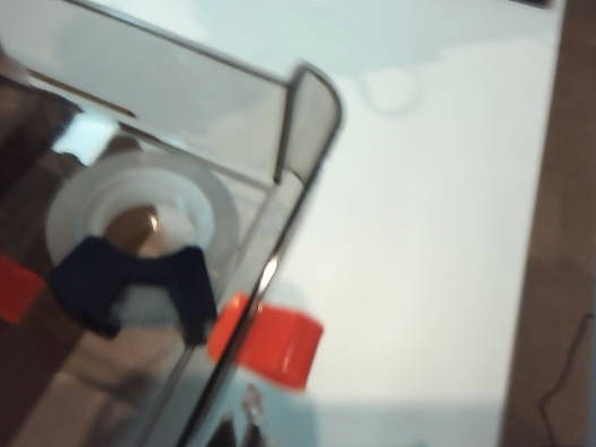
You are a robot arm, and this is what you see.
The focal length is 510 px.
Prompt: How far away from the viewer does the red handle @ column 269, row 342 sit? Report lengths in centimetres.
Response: Around 11.8 centimetres.

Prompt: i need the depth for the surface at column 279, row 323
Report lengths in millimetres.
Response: Around 119 millimetres.

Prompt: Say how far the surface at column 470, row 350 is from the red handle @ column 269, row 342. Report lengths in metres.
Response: Around 0.211 metres.

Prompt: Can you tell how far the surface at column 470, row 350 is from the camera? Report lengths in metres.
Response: Around 0.295 metres.

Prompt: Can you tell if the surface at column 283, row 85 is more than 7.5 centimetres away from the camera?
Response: Yep.

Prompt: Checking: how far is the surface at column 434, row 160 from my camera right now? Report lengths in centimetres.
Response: Around 37.1 centimetres.

